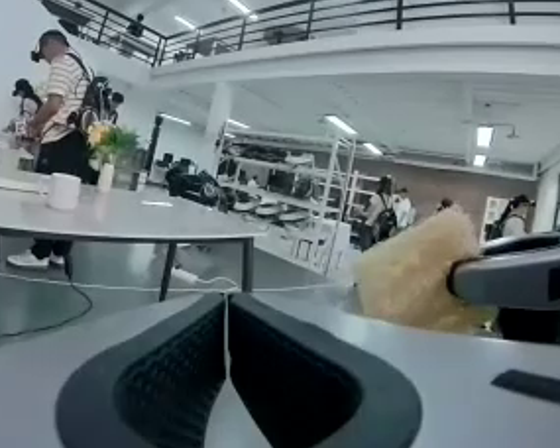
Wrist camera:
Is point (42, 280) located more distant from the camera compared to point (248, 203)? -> no
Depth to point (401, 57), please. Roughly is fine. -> 9 ft
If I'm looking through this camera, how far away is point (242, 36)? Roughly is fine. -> 14 ft
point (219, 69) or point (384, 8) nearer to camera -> point (384, 8)
